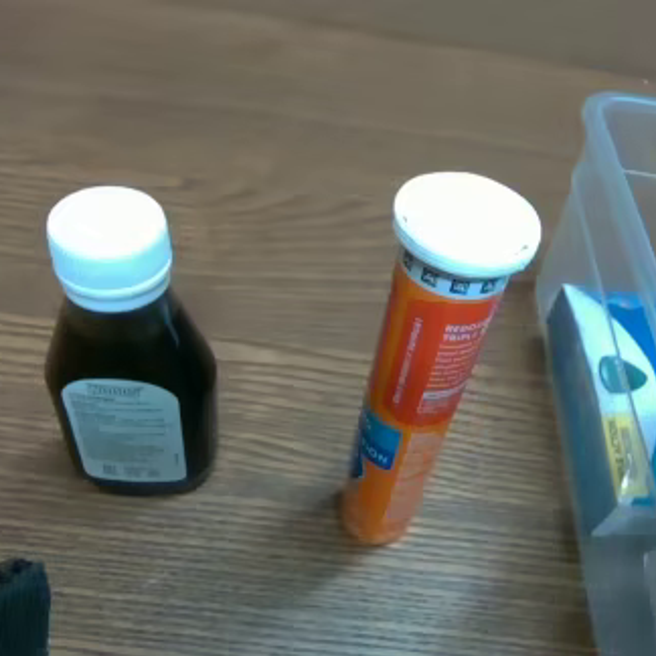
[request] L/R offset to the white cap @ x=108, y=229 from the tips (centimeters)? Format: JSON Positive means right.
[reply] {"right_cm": -6.3}
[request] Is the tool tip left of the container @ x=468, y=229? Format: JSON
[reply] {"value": true}
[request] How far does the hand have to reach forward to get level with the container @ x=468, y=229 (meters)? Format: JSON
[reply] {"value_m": 0.071}
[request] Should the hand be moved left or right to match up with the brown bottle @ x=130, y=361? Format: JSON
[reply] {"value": "left"}
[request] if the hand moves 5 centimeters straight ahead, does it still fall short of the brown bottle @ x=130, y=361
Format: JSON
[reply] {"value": true}
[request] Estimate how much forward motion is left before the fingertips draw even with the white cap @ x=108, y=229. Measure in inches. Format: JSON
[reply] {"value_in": 3.6}
